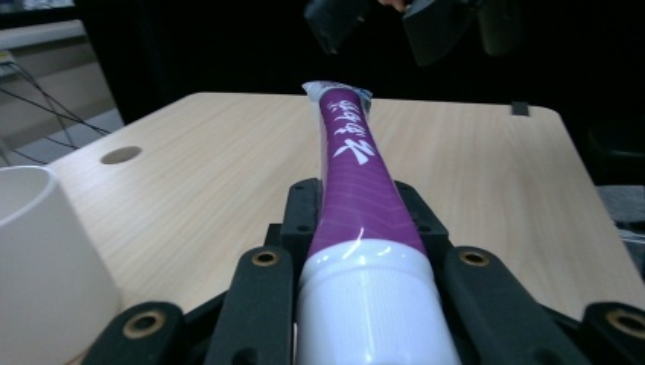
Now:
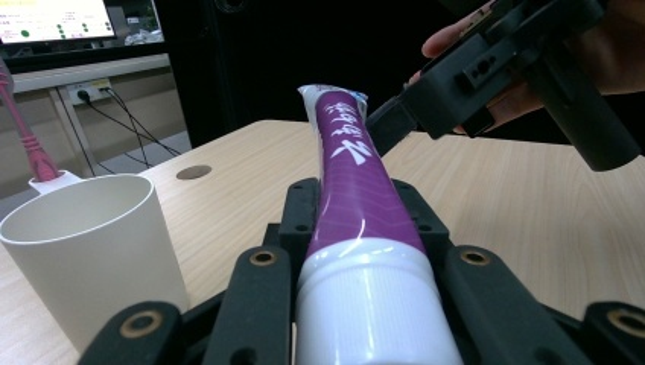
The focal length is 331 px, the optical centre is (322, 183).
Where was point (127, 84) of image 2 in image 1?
[34, 57]
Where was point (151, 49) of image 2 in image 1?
[59, 15]
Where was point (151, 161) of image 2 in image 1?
[78, 144]
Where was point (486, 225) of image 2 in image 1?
[420, 187]
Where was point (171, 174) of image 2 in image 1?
[94, 159]
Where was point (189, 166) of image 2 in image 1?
[115, 149]
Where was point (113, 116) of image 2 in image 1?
[23, 95]
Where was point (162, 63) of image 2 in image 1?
[74, 31]
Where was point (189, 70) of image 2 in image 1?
[109, 40]
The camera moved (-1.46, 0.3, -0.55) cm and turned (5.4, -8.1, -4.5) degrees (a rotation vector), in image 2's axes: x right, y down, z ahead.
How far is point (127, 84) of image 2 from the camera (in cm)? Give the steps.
In image 1: (34, 57)
Lens distortion: small
Corrected for the turn = (34, 57) rotated by (-5.4, 8.1, 4.5) degrees = (123, 84)
Disparity in x = 123 - 127 = -4 px, too small to triangulate
Depth ~ 149.6 cm
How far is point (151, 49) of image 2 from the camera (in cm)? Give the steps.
In image 1: (59, 15)
Lens distortion: small
Corrected for the turn = (59, 15) rotated by (-5.4, 8.1, 4.5) degrees = (147, 50)
Disparity in x = 147 - 151 = -4 px, too small to triangulate
Depth ~ 110.8 cm
